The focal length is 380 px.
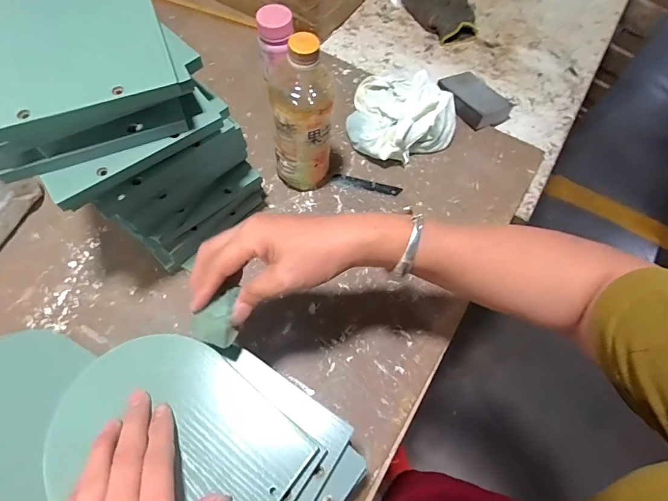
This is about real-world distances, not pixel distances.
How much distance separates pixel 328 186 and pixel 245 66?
28.4cm

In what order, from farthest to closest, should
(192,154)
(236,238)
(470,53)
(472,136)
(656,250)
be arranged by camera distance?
(656,250), (470,53), (472,136), (192,154), (236,238)

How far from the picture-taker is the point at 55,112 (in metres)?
0.27

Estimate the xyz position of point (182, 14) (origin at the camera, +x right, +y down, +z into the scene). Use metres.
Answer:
(-0.277, -0.432, 0.694)

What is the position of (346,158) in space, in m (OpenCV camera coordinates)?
(0.018, -0.137, 0.571)

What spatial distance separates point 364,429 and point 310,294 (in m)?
0.16

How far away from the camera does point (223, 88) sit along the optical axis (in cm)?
61.1

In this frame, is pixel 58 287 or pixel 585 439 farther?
pixel 585 439

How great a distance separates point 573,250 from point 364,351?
9.31 inches

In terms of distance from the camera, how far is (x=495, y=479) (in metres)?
1.19

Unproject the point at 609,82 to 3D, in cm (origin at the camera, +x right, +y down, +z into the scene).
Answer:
(91.6, -56.1, 131.7)

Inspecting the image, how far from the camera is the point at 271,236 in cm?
28.2

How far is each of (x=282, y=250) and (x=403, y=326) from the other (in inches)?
9.15

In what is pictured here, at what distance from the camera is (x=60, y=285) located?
0.46 metres

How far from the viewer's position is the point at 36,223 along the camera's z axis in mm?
500

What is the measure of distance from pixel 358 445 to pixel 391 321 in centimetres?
13.9

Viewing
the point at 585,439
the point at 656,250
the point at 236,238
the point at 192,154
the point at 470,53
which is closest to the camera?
the point at 236,238

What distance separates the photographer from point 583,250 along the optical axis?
307mm

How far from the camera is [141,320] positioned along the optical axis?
0.45 meters

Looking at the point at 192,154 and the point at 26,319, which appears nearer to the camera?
the point at 192,154

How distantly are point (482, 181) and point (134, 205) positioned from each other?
455 mm

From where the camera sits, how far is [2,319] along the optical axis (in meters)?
0.44

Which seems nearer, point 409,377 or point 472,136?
point 409,377
